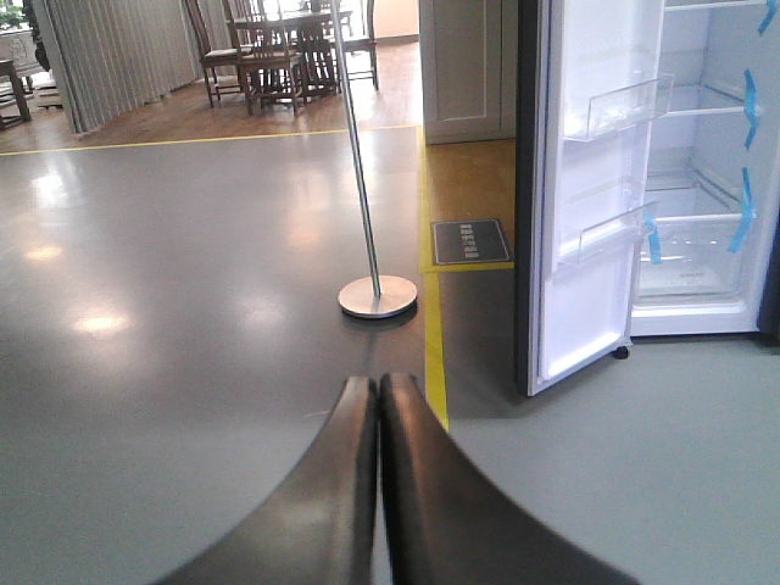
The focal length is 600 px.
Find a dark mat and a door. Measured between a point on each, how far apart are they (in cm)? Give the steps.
Dark mat: pixel (471, 240), depth ≈ 248.2 cm
Door: pixel (597, 184), depth ≈ 132.1 cm
Gap in the image plane ≈ 11.5 cm
Depth gap = 248.2 - 132.1 = 116.1 cm
Distance = √(gap in the image plane² + depth gap²) = √(11.5² + 116.1²) = 116.7 cm
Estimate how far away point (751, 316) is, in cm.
164.5
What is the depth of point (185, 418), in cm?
160.9
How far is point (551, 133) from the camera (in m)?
1.173
